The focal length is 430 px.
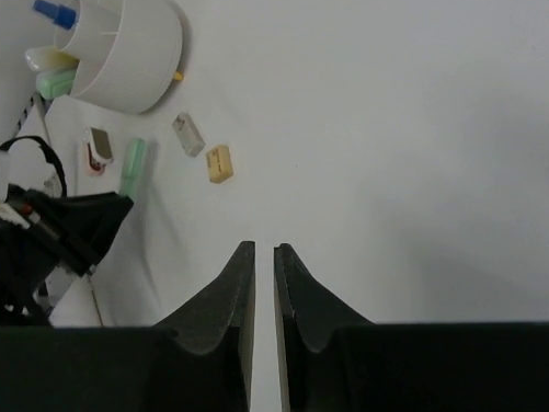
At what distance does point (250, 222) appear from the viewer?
39.8 cm

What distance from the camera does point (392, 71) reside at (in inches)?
12.86

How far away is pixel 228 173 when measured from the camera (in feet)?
1.379

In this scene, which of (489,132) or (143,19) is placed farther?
(143,19)

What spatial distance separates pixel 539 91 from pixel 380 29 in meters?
0.132

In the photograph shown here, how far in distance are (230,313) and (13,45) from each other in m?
0.866

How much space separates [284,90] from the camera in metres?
0.397

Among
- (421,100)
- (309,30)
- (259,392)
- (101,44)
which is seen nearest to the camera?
(421,100)

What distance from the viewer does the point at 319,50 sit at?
0.377m

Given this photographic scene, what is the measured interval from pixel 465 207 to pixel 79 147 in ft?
1.881

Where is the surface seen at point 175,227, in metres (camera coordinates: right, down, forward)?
(-0.107, 0.023, 0.469)

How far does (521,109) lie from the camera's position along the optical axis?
0.264 metres

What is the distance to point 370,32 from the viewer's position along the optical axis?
345 mm

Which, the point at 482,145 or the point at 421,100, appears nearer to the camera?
the point at 482,145

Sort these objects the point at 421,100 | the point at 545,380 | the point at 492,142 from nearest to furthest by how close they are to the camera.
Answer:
1. the point at 545,380
2. the point at 492,142
3. the point at 421,100

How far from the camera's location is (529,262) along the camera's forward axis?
0.819ft

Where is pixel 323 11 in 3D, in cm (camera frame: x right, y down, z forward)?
(4.4, -17.5, 38.1)

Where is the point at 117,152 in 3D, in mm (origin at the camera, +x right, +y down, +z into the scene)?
(-211, -72, 576)

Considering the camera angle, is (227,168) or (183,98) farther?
(183,98)

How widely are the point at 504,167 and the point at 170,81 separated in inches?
14.46

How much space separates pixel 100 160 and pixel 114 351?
583mm

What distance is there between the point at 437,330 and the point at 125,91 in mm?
487

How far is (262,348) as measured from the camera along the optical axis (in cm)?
36.5
